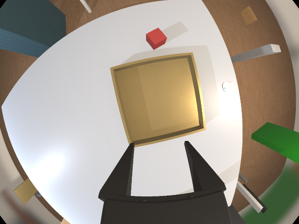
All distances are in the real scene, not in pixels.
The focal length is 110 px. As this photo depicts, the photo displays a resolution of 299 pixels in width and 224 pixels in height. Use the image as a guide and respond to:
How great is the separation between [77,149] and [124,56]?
29.3 centimetres

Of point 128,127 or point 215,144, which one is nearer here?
point 128,127

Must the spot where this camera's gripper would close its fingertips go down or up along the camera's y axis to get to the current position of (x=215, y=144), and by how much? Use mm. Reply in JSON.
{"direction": "down", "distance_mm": 60}

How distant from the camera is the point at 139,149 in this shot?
283 mm

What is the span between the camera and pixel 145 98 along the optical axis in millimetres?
259

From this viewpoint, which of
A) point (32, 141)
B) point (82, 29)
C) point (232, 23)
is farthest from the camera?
point (232, 23)

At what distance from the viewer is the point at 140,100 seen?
26.0 centimetres

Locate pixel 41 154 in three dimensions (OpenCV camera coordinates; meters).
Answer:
(-0.431, 0.167, 0.281)

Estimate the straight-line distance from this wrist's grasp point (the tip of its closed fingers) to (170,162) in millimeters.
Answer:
201

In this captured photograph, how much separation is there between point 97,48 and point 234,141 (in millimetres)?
496

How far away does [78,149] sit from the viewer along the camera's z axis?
0.279 m

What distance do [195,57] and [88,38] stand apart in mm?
290

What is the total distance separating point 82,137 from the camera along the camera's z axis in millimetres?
273

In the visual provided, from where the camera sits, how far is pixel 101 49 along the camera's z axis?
238mm

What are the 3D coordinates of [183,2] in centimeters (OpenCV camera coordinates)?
(10.3, -33.2, 21.7)

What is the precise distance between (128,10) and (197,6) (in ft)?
0.703

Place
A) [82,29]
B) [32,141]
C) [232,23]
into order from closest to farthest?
[82,29]
[32,141]
[232,23]

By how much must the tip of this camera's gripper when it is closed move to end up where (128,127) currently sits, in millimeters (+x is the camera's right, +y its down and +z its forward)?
(-62, -1, 137)

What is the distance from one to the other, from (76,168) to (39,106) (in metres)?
0.244

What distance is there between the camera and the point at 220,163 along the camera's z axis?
0.306m

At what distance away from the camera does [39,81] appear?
0.783ft

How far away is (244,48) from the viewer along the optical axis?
109.5cm

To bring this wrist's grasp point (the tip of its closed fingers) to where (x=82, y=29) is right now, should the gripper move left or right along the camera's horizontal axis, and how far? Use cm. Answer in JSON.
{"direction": "left", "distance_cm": 20.5}

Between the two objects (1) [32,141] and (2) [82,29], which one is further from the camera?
(1) [32,141]

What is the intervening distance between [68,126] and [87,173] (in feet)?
0.544

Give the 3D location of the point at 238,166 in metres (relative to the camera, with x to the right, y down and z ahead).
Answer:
(0.354, 0.219, 0.316)
